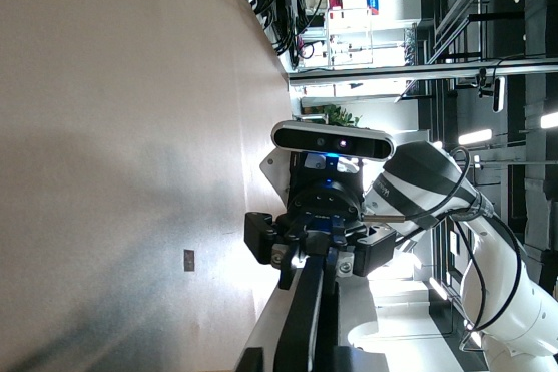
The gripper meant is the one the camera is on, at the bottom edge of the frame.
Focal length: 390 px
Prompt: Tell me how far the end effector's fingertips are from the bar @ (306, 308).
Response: ~25 mm

